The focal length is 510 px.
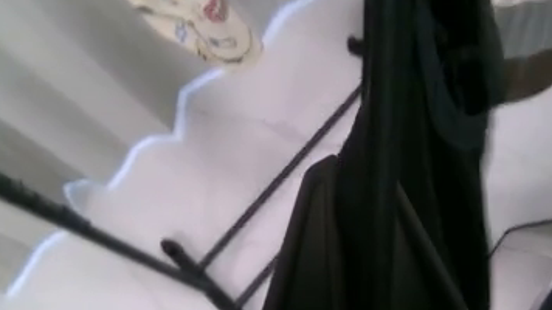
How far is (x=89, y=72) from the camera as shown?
46.51 inches

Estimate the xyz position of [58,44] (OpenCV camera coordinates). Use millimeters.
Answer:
(-461, -234, 1113)

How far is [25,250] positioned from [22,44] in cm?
53.9

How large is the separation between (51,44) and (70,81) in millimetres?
101

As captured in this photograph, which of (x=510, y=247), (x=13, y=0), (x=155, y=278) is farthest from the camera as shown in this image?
(x=155, y=278)

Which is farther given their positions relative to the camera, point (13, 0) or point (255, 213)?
point (255, 213)

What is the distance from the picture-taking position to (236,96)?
1423 mm

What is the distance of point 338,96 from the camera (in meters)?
1.323

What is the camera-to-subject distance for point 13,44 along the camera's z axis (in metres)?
1.067

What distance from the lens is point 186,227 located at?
4.192 ft

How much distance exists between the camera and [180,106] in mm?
1420

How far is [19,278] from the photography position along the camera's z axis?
1.316 m

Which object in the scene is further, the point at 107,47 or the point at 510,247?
the point at 107,47

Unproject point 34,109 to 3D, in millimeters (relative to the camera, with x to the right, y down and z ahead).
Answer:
(-542, -101, 1177)

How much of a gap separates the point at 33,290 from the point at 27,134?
0.421 meters

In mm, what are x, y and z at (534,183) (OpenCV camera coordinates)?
(555, 62, 1052)

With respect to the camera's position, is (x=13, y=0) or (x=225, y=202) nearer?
(x=13, y=0)

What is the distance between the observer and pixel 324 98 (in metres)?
1.334

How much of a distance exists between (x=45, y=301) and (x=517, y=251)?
112.5 centimetres

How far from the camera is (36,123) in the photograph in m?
1.198

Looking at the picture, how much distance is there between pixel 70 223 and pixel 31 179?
1.864ft

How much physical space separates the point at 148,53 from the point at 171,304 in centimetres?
60.8

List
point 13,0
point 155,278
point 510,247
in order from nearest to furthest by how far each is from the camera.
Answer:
point 510,247
point 13,0
point 155,278
